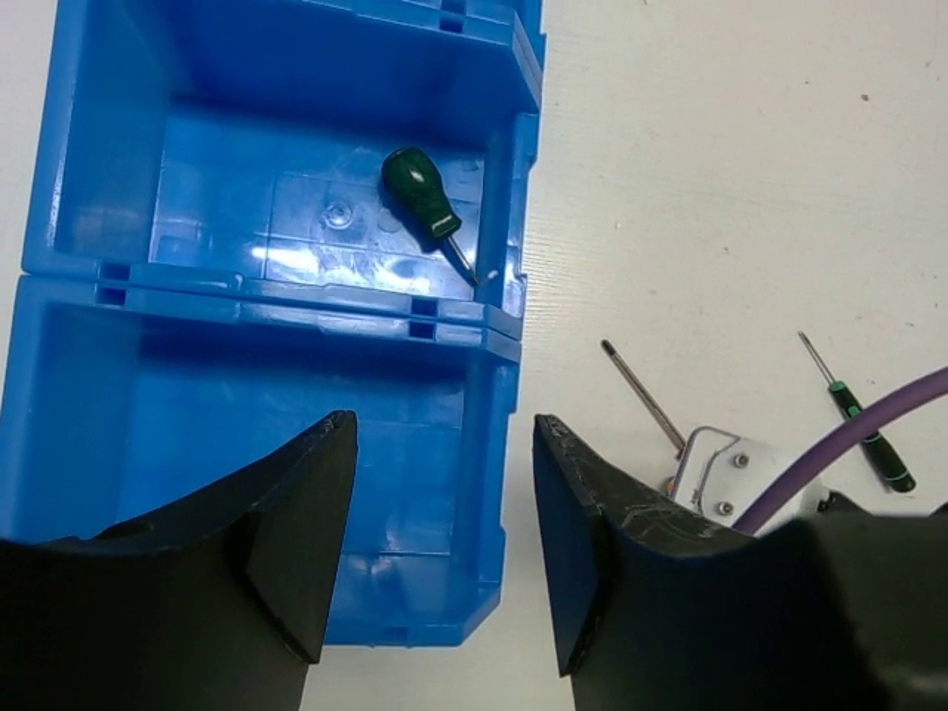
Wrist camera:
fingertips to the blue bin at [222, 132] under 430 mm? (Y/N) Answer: Y.
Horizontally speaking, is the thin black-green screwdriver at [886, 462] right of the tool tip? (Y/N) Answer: Y.
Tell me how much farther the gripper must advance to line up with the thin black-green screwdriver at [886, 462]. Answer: 0.140 m.
